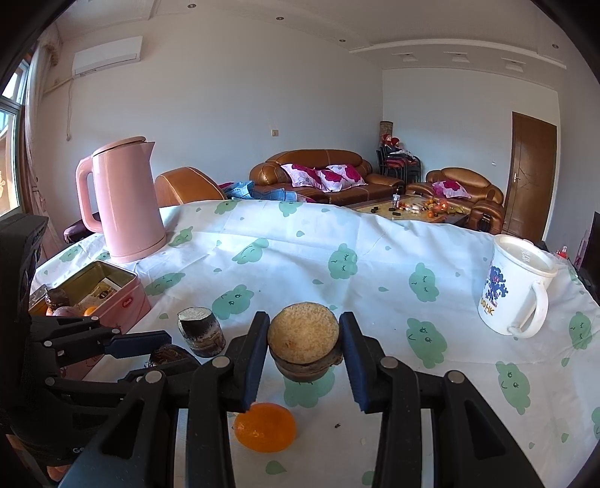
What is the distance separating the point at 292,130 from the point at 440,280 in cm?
309.6

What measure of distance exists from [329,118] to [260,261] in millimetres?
3526

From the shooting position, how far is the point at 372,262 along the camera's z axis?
1.075 ft

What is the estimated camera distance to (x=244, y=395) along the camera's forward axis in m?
0.066

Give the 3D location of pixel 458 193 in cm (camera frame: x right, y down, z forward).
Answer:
(215.5, -90.0, 257.0)

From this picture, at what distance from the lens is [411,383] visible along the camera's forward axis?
0.063 m

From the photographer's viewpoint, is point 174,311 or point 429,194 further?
point 429,194

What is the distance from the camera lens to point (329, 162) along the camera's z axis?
2.962 metres

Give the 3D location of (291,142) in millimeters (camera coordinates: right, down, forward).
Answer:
(-158, -1581, 2862)

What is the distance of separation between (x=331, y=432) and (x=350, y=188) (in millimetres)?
2822

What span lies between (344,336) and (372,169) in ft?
14.459

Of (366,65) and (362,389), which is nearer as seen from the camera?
(362,389)

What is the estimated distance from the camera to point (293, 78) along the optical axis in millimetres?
2460

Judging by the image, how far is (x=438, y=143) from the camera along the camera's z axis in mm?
3186

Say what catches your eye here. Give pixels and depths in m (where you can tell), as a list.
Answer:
- tan-topped chunk [305,347]: 0.102 m
- window [9,124]

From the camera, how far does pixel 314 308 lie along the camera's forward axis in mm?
117

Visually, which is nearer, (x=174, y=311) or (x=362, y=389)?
(x=362, y=389)

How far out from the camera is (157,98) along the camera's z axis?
1601mm
